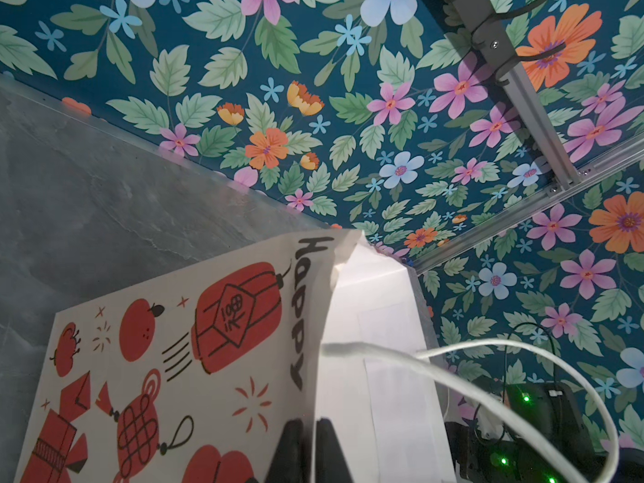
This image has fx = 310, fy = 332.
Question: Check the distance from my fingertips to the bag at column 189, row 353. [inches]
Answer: I estimate 3in.

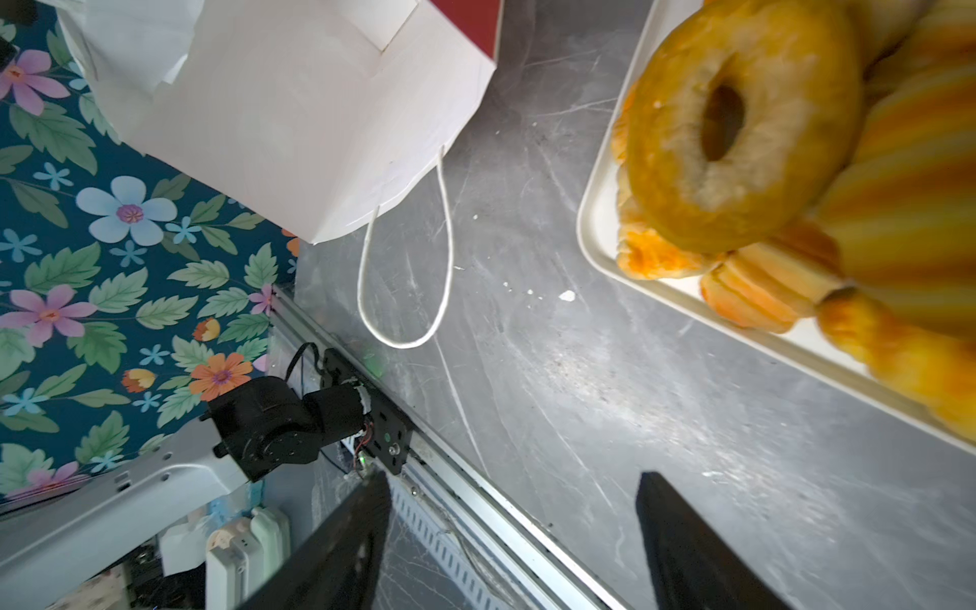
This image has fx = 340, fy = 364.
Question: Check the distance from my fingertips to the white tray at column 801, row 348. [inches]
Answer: I estimate 7in.

